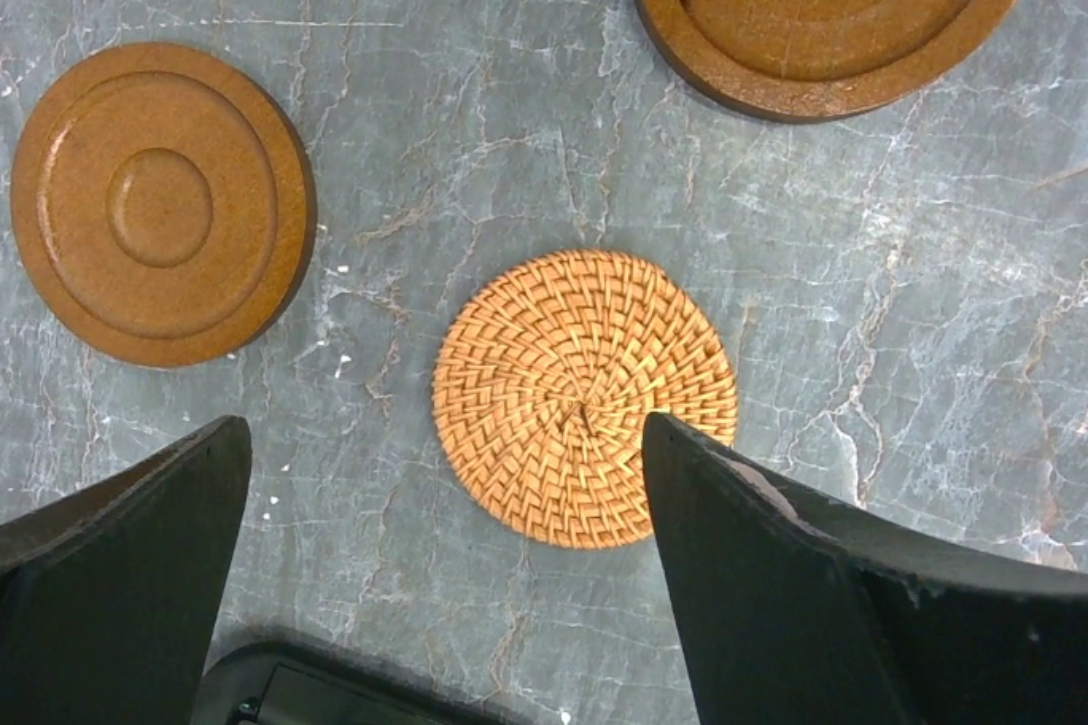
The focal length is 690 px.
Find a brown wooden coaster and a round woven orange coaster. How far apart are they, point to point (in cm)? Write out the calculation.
Brown wooden coaster: at (161, 185), depth ≈ 23.7 cm
Round woven orange coaster: at (582, 344), depth ≈ 22.2 cm
Difference across the image ≈ 15.3 cm
Depth difference = 23.7 - 22.2 = 1.5 cm
Distance = √(difference across the image² + depth difference²) = √(15.3² + 1.5²) = 15.4 cm
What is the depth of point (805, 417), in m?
0.220
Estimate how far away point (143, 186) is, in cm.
23.9
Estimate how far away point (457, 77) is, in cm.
22.3
